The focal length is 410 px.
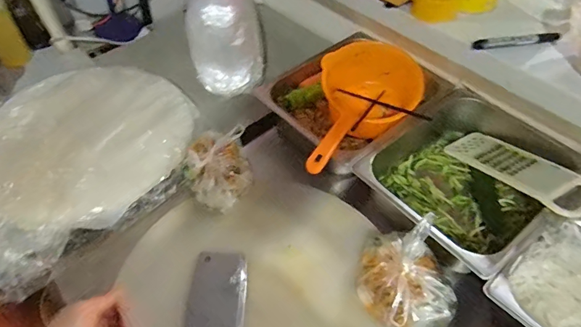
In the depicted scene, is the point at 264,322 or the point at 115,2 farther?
the point at 115,2

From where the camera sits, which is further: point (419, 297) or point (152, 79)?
point (152, 79)

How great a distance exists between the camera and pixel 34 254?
643mm

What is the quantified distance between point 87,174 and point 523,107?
0.771 metres

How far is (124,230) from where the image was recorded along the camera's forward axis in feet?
2.300

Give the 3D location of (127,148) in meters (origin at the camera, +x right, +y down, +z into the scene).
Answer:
(-0.300, -0.028, 0.740)

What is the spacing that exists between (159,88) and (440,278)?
667 millimetres

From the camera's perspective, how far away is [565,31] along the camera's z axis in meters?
0.688

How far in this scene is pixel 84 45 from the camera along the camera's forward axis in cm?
100.6

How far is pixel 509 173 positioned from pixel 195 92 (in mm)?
649

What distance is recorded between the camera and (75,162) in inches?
27.29

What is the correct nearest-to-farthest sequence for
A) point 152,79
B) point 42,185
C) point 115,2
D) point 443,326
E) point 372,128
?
point 443,326 → point 42,185 → point 372,128 → point 152,79 → point 115,2

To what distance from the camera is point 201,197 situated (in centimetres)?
73.2

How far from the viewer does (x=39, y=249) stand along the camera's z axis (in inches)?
25.46

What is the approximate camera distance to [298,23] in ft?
3.785

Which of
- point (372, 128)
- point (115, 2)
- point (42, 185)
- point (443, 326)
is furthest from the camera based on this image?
point (115, 2)

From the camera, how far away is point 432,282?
24.51 inches

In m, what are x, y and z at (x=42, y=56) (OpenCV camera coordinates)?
(-0.612, -0.263, 0.968)

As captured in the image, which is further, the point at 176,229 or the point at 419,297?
the point at 176,229

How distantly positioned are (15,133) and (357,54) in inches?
25.83

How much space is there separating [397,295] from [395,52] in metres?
0.486

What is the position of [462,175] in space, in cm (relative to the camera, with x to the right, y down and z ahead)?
(33.4, 2.2, 82.7)

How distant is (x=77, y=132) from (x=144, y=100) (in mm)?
169
